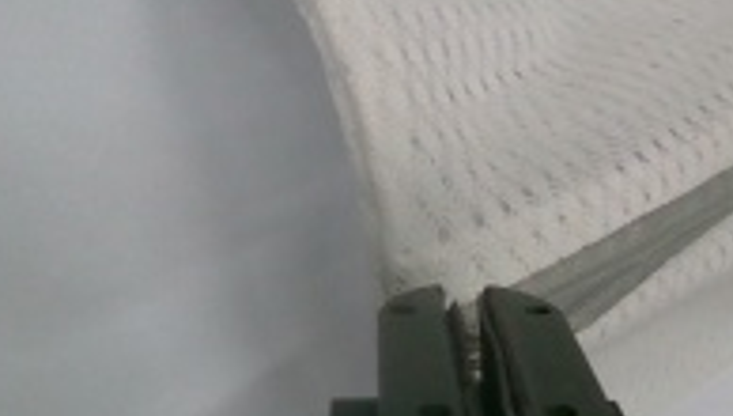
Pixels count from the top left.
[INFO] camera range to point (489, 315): 10.5 centimeters.
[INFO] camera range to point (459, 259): 14.3 centimeters.
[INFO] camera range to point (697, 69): 20.7 centimeters.
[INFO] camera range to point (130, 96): 14.2 centimeters.
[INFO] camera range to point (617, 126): 18.5 centimeters.
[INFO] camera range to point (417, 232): 13.9 centimeters.
